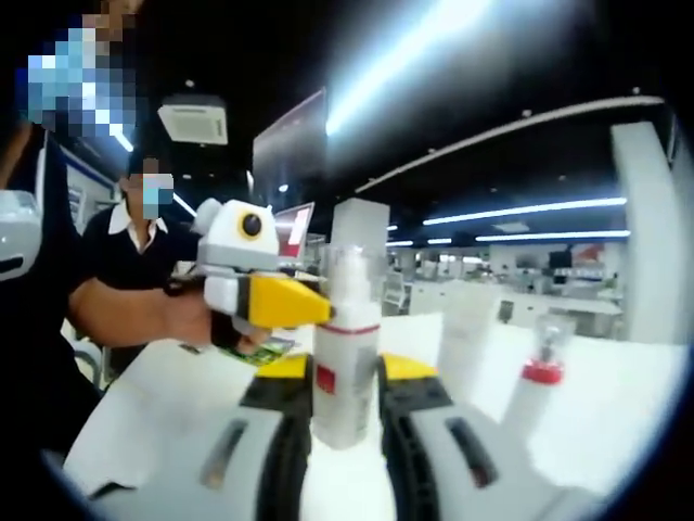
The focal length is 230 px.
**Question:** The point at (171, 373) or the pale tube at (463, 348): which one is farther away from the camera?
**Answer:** point at (171, 373)

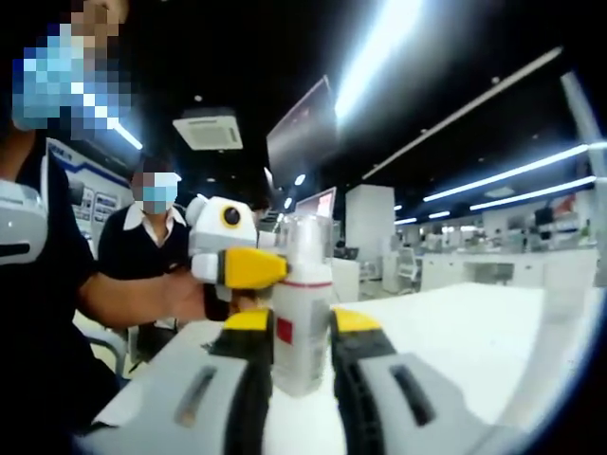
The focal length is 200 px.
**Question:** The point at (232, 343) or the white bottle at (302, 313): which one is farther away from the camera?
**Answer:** white bottle at (302, 313)

